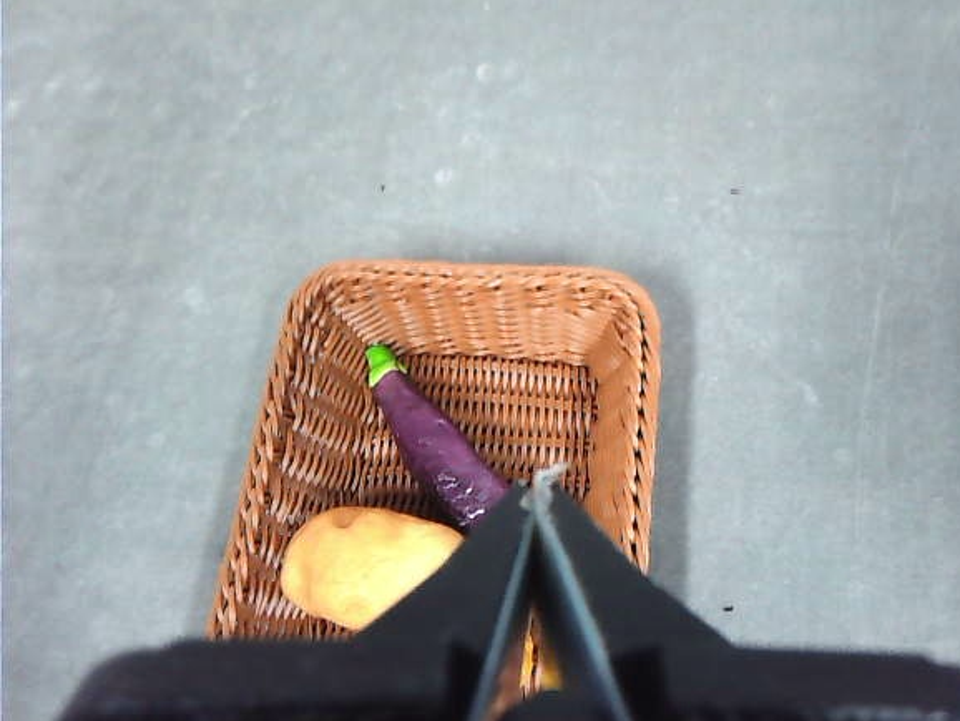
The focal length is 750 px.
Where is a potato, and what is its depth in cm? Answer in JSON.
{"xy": [356, 559], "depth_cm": 33.0}
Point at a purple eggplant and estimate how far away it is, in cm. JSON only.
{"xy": [440, 456], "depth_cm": 36.4}
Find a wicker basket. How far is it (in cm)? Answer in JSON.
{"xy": [537, 356], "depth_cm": 41.8}
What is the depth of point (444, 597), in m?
0.087
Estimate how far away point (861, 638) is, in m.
0.367
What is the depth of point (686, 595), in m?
0.382
